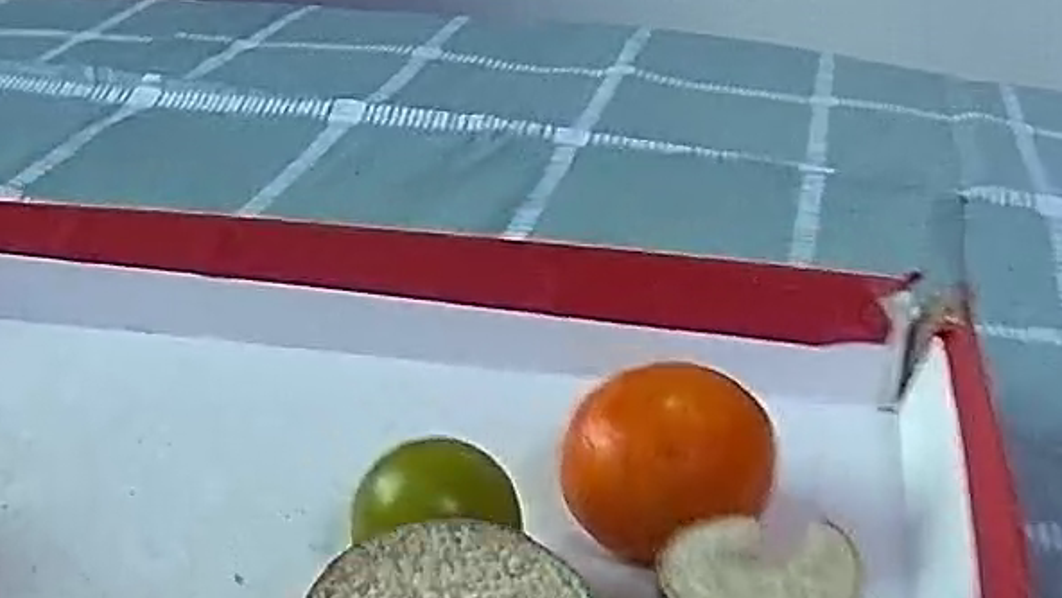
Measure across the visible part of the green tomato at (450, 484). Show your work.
True span ≈ 3.0 cm
Opposite edges: (354, 493), (509, 479)
Apparent span = √((509 − 354)² + (493 − 479)²) = 156 px
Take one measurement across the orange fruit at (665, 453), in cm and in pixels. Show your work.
True span ≈ 4.5 cm
Opposite edges: (566, 501), (762, 408)
Apparent span = √((762 − 566)² + (501 − 408)²) = 217 px
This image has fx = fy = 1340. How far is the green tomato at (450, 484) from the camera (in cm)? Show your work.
Distance = focal length × true span ÷ apparent span = 1340 × 3.0 ÷ 156 = 25.8 cm
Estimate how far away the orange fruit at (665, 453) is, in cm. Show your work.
Distance = focal length × true span ÷ apparent span = 1340 × 4.5 ÷ 217 = 27.8 cm
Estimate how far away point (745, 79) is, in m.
0.59
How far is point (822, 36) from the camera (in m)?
1.13
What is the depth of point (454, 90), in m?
0.57
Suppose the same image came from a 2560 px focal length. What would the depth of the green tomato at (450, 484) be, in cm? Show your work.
Distance = focal length × true span ÷ apparent span = 2560 × 3.0 ÷ 156 = 49.2 cm
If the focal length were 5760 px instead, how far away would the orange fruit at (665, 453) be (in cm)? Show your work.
Distance = focal length × true span ÷ apparent span = 5760 × 4.5 ÷ 217 = 119.4 cm
